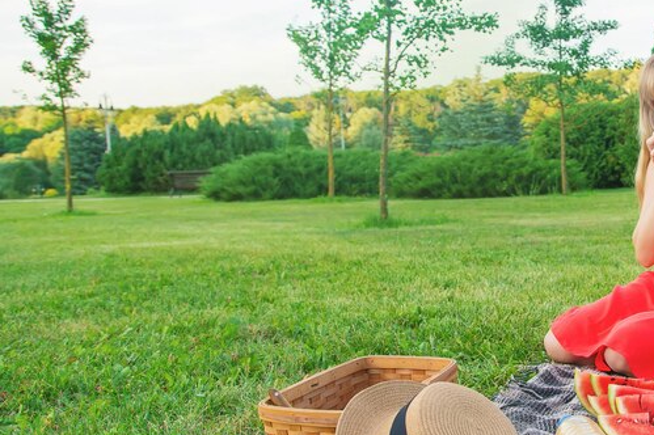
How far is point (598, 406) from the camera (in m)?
2.37
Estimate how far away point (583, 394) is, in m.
2.51
